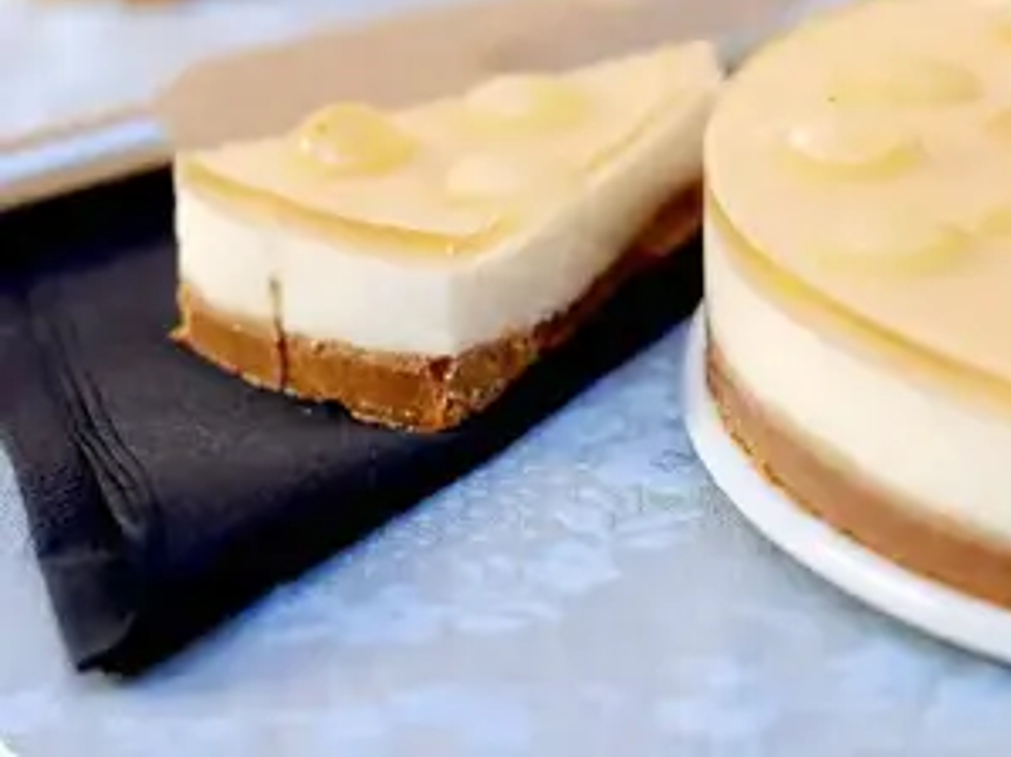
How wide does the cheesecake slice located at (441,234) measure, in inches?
about 2.1 inches

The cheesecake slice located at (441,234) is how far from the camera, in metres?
about 0.648 metres

